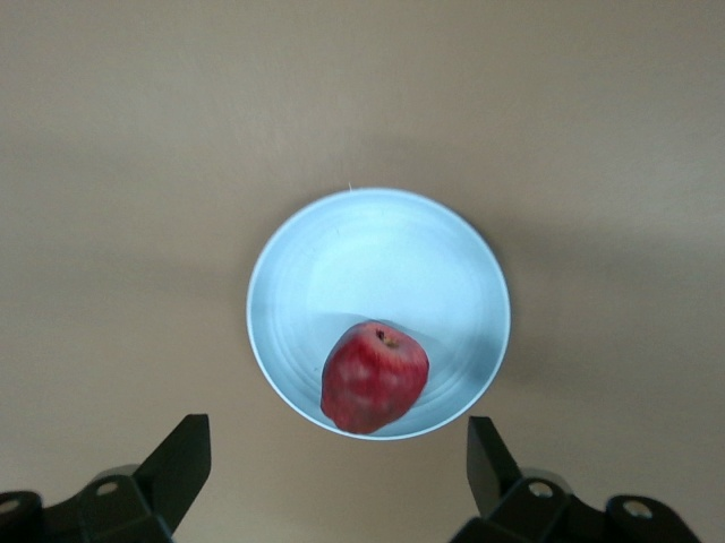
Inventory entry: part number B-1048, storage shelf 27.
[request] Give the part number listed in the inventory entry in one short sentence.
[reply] The part number is B-1048.
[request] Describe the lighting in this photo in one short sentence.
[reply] The lighting is dim and uneven, with soft shadows across the surface.
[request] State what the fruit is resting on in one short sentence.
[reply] The apple is resting on a light blue plate.
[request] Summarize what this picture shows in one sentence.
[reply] A red apple sits on a light blue plate on a plain beige surface, with two black gripper fingers visible at the bottom edge.
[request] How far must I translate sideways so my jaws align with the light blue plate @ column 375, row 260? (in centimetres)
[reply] Should be 1.7 centimetres right.
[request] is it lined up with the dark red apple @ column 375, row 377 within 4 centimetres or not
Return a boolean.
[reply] true
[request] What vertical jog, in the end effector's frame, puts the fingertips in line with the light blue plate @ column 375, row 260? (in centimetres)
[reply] A correction of 5.8 centimetres up.
